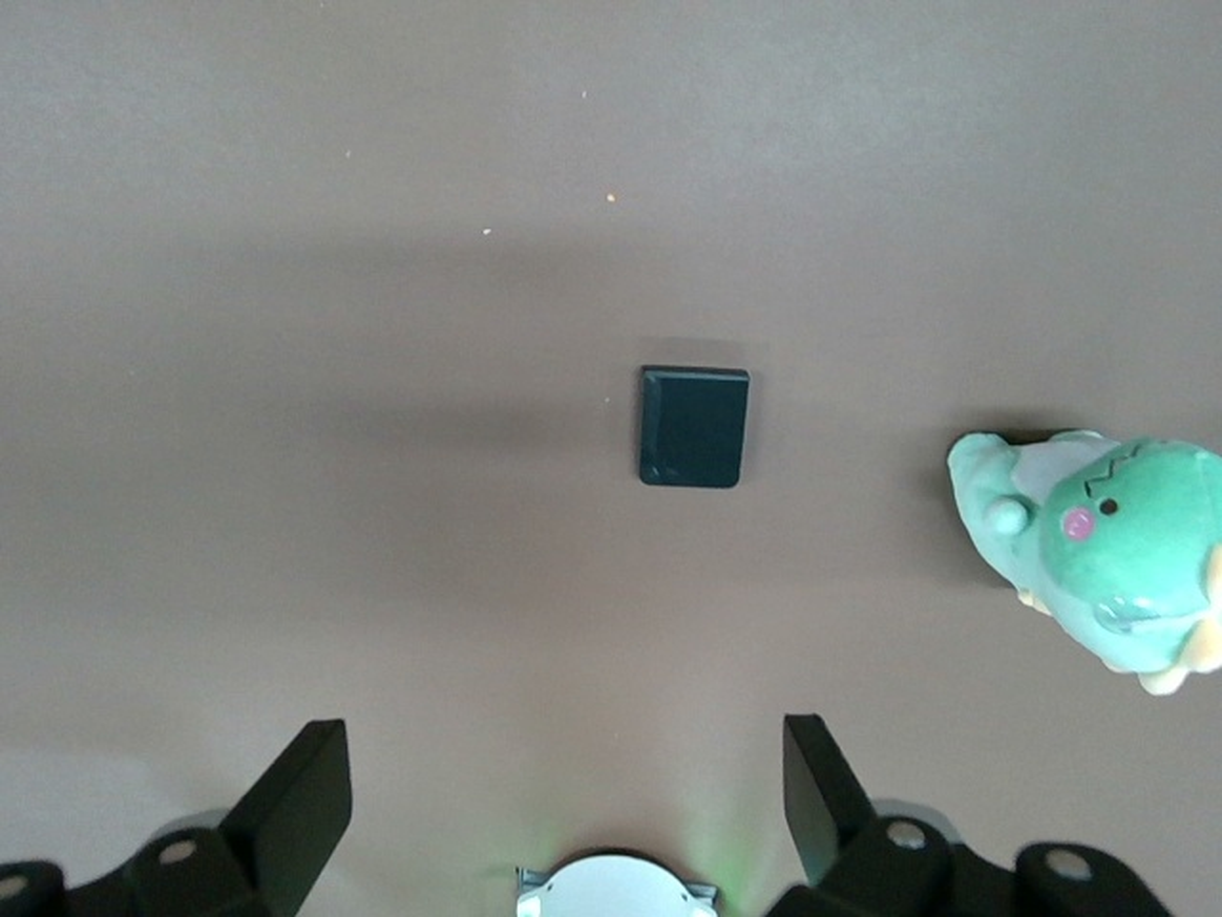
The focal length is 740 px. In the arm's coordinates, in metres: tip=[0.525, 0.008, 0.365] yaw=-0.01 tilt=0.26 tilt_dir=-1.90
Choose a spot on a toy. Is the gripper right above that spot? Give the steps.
Toy: at (1100, 526)
Where the gripper would land: (637, 360)
Offset right in the image ≈ 0.240 m
Offset up in the image ≈ -0.048 m
Image right, in the arm's axes = (cos(yaw), sin(yaw)) = (cos(-0.01), sin(-0.01)) = (1.000, -0.010)
Image up, in the arm's axes = (-sin(yaw), cos(yaw)) = (0.010, 1.000)
Move = offset right × image right + offset up × image up = 0.240 × (1.000, -0.010) + (-0.048) × (0.010, 1.000) = (0.240, -0.050) m
Goal = tip + move = (0.525, 0.008) + (0.240, -0.050) = (0.765, -0.042) m
Length of the move = √(0.240² + (-0.050)²) = 0.245 m
Lined up (within 0.02 m)? 0.245 ≥ 0.02, so no
